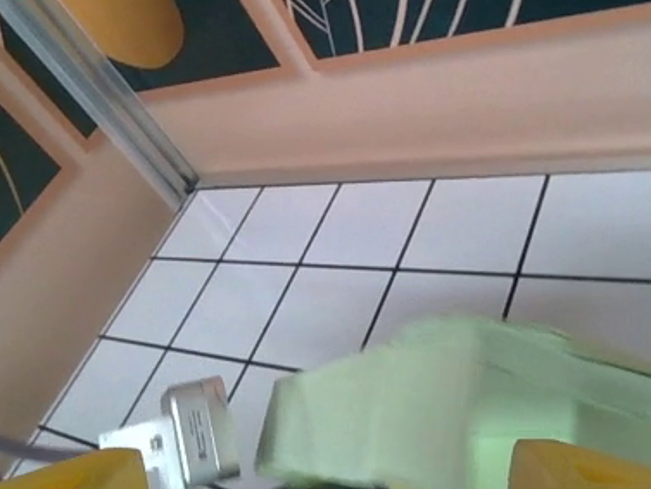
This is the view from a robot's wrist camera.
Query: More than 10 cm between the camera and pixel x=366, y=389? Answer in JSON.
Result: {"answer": true}
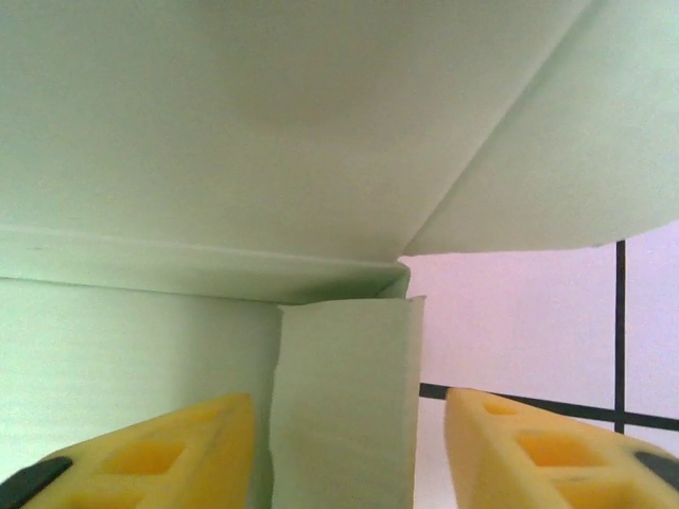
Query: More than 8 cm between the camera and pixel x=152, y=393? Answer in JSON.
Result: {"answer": true}
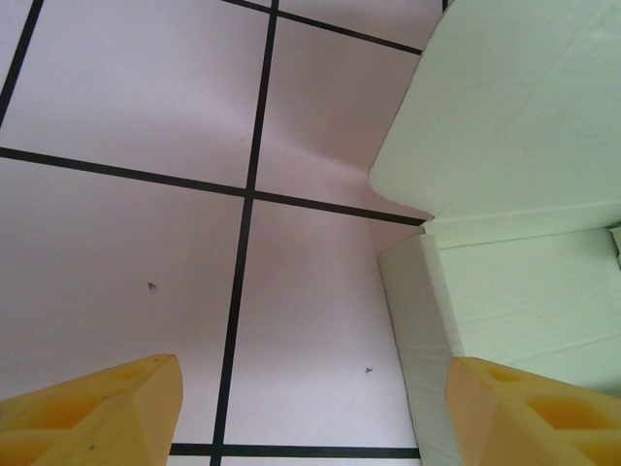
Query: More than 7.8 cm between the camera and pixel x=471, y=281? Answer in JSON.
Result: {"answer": true}
